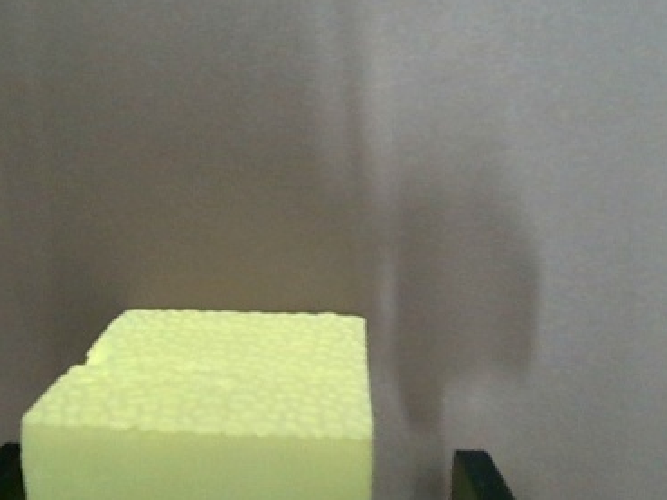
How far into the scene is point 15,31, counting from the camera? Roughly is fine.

15cm

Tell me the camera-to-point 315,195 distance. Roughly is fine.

16cm

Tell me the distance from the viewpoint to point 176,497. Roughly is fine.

11cm

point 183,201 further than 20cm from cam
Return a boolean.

false

